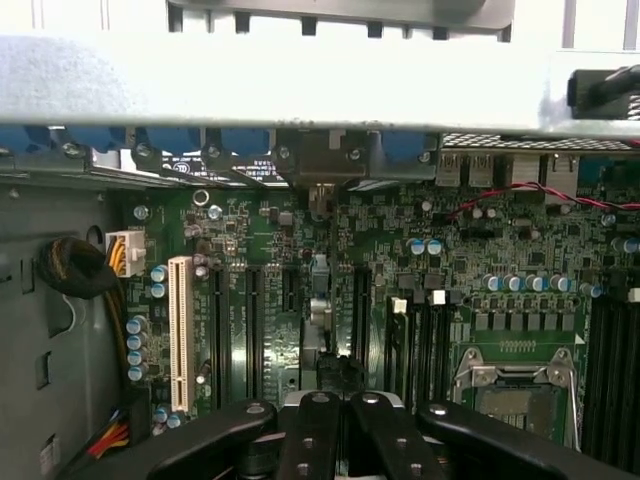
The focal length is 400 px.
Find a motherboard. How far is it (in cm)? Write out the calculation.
Position in the image: (458, 295)
Opposite edges: (127, 296), (593, 301)
Apparent span = √((593 − 127)² + (301 − 296)²) = 466 px
Real span ≈ 27.5 cm
Depth = focal length × real span ÷ apparent span = 400 × 27.5 ÷ 466 = 23.6 cm
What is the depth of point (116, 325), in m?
0.220
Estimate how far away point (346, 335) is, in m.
0.230
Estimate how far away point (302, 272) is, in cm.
22.7
